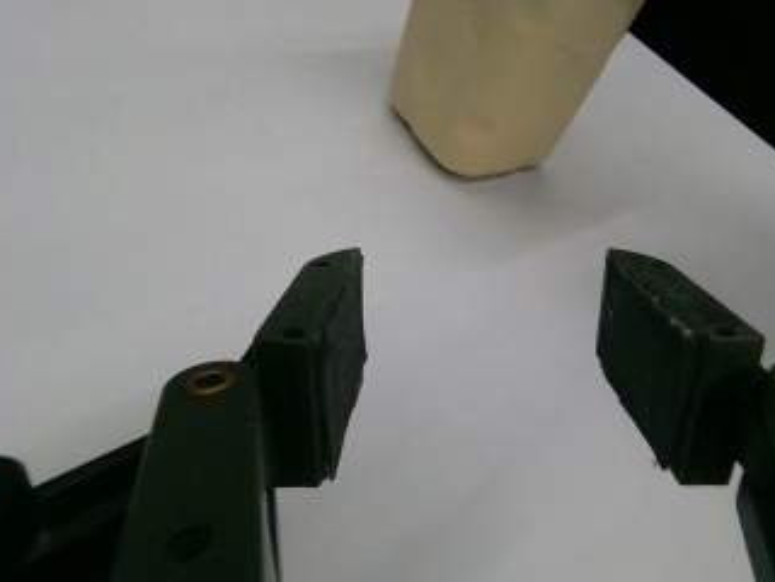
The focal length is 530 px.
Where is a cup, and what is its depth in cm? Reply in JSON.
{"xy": [497, 83], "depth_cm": 23.6}
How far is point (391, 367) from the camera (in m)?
0.198
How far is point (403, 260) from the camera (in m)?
0.234
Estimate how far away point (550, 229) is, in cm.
28.3
